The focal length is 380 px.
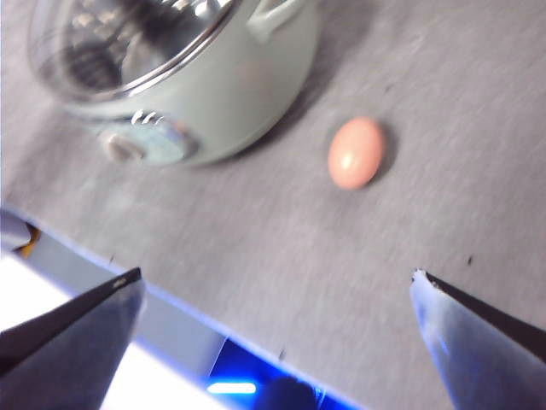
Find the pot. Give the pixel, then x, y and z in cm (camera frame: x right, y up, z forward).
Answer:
[188, 95], at (-6.8, 8.1, 28.8)

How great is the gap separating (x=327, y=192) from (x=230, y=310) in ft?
0.452

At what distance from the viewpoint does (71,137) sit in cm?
51.6

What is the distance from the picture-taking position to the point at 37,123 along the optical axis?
55.6 cm

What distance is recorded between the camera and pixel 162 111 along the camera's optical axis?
0.962 feet

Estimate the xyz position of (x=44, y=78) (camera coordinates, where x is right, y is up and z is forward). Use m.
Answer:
(-0.204, 0.109, 0.336)

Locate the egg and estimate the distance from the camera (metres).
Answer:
(357,153), 0.306 metres

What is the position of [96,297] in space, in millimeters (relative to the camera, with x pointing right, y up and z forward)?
(-49, -25, 104)

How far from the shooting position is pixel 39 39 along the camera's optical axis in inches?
14.13

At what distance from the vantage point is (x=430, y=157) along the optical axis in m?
0.319

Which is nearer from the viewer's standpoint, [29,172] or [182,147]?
[182,147]

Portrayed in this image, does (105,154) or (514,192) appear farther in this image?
(105,154)

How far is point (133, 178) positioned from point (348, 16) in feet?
0.967

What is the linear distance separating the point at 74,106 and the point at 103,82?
4.48 inches

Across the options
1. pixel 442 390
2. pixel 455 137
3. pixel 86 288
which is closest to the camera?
pixel 442 390

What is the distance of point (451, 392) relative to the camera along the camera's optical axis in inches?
4.19

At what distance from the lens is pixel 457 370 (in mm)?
103

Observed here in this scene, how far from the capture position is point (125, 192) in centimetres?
44.5

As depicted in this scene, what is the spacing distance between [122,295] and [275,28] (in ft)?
0.795
